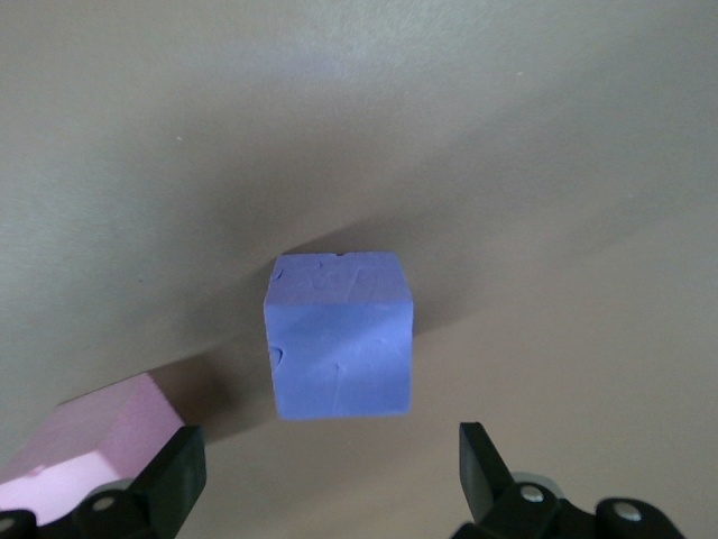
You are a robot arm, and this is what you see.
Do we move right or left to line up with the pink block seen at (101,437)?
left
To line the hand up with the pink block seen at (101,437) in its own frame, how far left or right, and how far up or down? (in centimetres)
11.6cm left, 2.7cm down
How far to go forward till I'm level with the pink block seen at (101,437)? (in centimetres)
4.5cm
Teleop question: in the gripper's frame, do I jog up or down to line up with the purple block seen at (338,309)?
up
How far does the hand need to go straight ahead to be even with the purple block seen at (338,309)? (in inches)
0.8in
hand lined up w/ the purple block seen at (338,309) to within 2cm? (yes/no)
no
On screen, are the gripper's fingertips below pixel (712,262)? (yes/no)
yes
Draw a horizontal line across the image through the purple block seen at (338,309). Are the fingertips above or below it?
below
